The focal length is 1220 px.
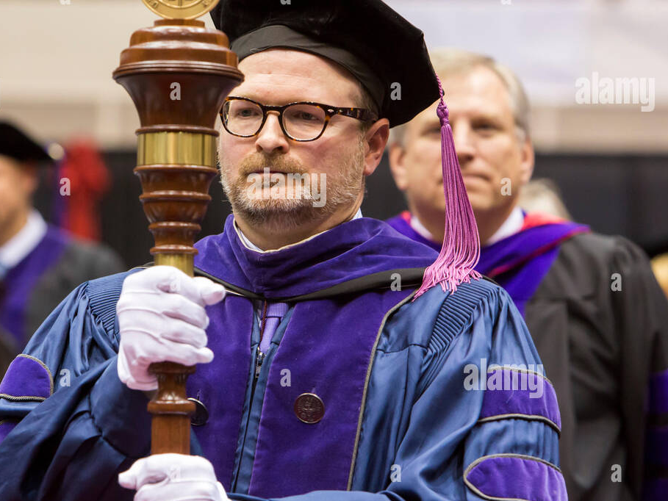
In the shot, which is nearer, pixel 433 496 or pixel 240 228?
pixel 433 496

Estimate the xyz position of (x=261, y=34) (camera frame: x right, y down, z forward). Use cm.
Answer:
(-15, -43, 246)

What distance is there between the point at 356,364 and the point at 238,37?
2.44ft

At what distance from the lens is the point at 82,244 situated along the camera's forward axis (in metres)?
6.47

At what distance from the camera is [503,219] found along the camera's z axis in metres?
3.70

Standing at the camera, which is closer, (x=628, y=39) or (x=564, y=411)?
(x=564, y=411)

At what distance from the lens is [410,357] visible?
2.32 meters

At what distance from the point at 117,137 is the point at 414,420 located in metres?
7.43

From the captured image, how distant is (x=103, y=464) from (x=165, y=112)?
2.00 feet

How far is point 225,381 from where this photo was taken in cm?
235

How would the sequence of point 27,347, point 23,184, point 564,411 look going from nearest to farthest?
point 27,347 → point 564,411 → point 23,184

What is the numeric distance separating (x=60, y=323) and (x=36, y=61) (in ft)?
25.2

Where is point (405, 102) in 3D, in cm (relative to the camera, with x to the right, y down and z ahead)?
(15, -31, 258)

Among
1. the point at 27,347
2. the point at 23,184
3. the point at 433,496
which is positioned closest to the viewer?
the point at 433,496

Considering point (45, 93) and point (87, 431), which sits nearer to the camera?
point (87, 431)

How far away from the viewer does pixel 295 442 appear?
2.28 meters

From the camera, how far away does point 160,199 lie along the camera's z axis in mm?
1903

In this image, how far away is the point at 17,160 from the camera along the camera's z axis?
5.90 metres

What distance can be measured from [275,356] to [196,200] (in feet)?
1.76

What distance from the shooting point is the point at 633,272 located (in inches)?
147

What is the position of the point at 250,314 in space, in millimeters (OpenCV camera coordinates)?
(-165, 128, 2433)

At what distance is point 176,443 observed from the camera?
1.90 m

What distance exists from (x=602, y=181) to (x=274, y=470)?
728 cm
